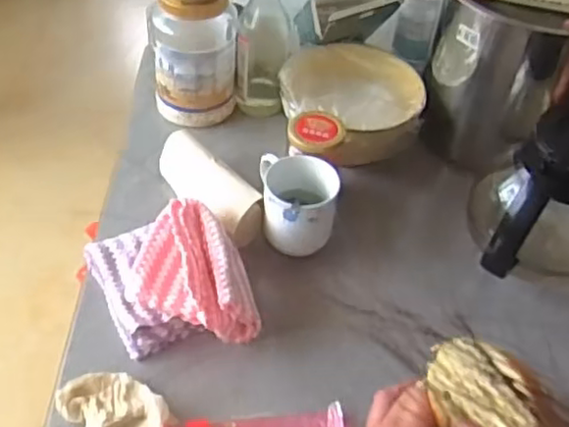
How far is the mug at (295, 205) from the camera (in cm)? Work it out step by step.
Endpoints: (300, 154), (300, 257)
Real span ≈ 11.2 cm
Span in the image = 257 - 154 = 103 px
Focal length ≈ 670 px
Distance = focal length · real span / span in the image = 670 · 11.2 / 103 = 72.9 cm
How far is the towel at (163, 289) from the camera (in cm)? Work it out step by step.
Endpoints: (173, 198), (242, 343)
Real span ≈ 16.1 cm
Span in the image = √((242 - 173)² + (343 - 198)²) = 161 px
Distance = focal length · real span / span in the image = 670 · 16.1 / 161 = 67.0 cm
